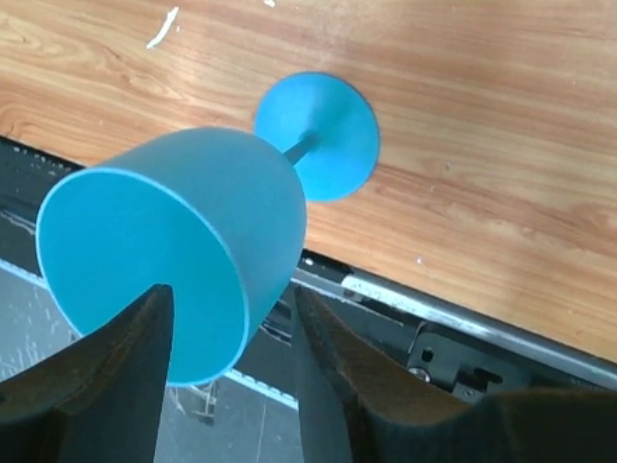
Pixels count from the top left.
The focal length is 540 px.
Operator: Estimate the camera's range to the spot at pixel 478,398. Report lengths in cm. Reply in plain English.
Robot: The depth of the spot at pixel 478,398 is 33.2 centimetres.
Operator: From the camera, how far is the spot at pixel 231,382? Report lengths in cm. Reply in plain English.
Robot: The spot at pixel 231,382 lies at roughly 42.3 centimetres from the camera.
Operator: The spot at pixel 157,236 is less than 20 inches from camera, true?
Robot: yes
